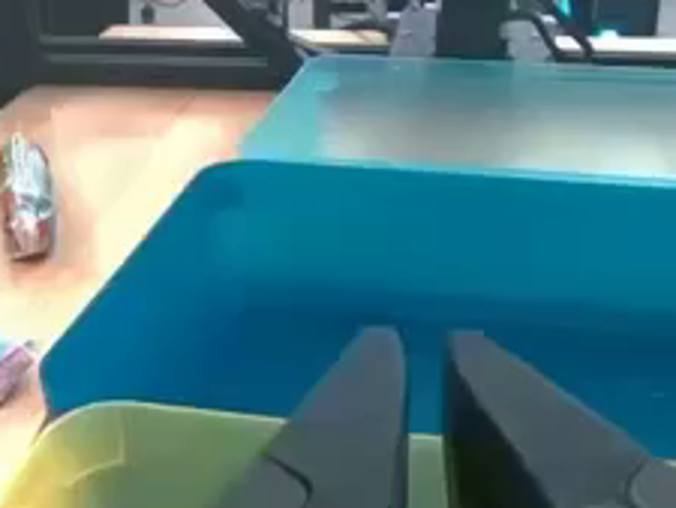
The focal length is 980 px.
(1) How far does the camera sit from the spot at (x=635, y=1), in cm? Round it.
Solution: Approx. 265 centimeters
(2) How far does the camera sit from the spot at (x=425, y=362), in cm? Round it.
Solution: Approx. 42 centimeters
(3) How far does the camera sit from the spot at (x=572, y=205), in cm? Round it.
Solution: Approx. 41 centimeters
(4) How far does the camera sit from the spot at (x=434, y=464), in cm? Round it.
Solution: Approx. 26 centimeters
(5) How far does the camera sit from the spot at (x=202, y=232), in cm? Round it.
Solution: Approx. 43 centimeters
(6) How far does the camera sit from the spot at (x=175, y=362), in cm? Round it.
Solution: Approx. 39 centimeters
